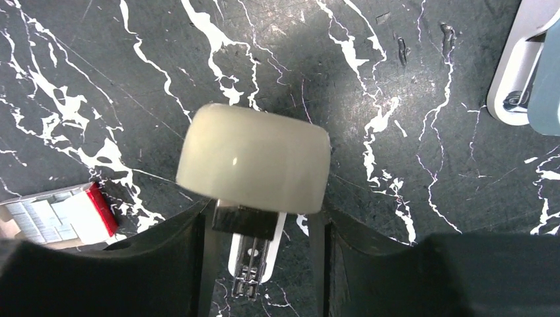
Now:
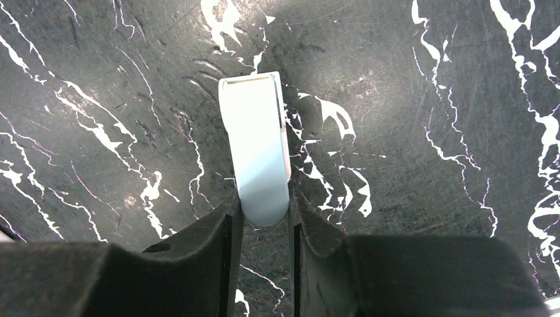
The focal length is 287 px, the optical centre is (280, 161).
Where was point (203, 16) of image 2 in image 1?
out of view
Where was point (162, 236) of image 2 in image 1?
[370, 177]
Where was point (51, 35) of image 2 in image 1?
out of view
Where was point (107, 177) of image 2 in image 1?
[335, 102]
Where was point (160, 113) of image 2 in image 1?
[425, 26]
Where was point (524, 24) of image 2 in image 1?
out of view
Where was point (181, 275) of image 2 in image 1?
on the gripper
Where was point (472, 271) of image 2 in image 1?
on the gripper
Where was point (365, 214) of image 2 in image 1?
out of view
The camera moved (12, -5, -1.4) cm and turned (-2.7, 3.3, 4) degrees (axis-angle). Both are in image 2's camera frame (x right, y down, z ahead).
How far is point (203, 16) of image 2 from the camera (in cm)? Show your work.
Same point in image 1: out of view, so can't triangulate
Depth ≈ 13.1 cm
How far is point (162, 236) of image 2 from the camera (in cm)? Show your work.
Same point in image 1: (370, 177)
Lens distortion: small
With the camera's turn undone = (370, 177) rotated by (2.7, -3.3, -4) degrees = (352, 158)
Disparity in x = 352 - 162 = 190 px
Pixels from centre = 352 - 280 = 72 px
Depth = (focal length * move right - pixels from centre * move ahead) / disparity = (287 * 12 - 72 * (-1.4)) / 190 = (3444 - (-100.8)) / 190 = 3544.8 / 190 = 18.7 cm
